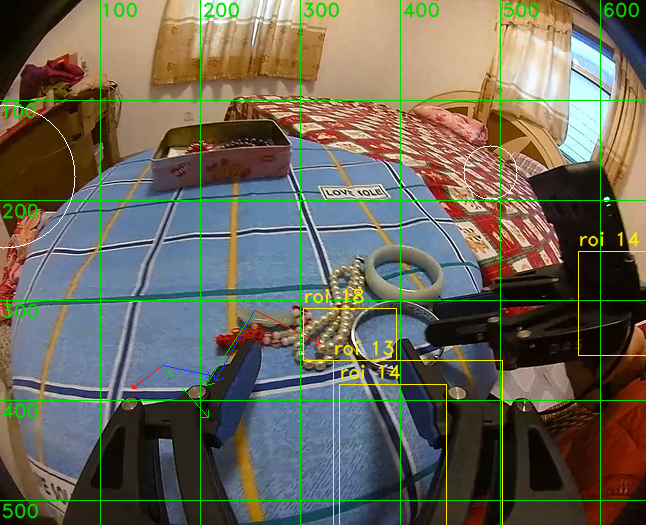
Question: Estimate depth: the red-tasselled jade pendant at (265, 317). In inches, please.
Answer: 7 inches

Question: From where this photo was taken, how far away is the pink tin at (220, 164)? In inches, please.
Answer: 11 inches

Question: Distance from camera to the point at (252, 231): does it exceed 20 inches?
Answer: nope

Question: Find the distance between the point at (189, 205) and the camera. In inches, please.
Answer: 10 inches

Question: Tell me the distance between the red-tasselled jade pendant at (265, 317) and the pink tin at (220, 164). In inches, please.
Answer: 9 inches

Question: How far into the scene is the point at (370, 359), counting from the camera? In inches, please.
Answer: 6 inches

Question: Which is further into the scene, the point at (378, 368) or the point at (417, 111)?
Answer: the point at (417, 111)

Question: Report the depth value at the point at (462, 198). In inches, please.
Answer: 16 inches

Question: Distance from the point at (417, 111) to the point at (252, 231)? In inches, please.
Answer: 84 inches

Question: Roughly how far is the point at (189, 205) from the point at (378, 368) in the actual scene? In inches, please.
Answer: 10 inches

